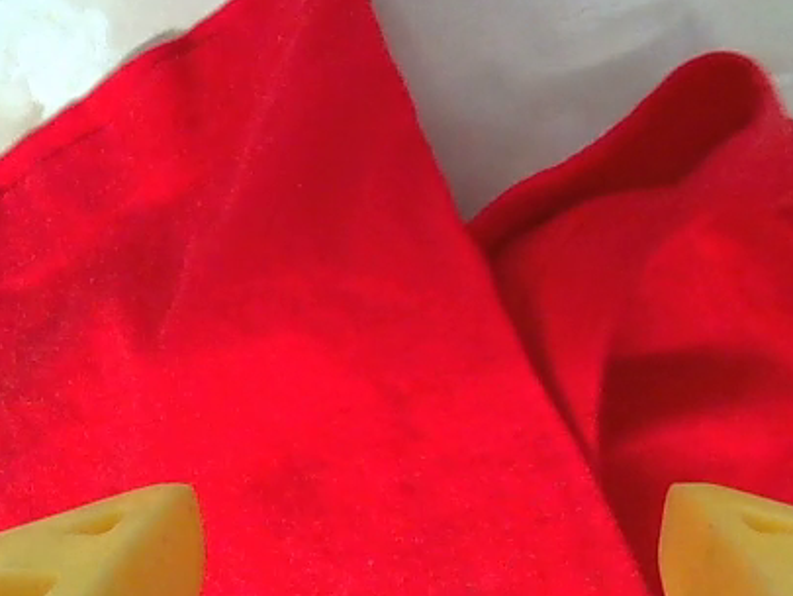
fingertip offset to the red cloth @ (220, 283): left by 0.04 m / up by 0.00 m / forward by 0.05 m
